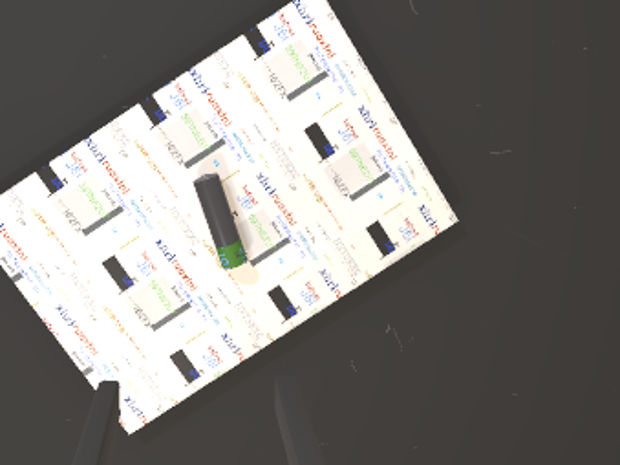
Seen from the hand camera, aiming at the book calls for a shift up.
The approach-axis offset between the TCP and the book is 18.5 cm.
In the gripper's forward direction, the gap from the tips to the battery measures 17.0 cm.
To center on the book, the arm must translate right.
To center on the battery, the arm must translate right.
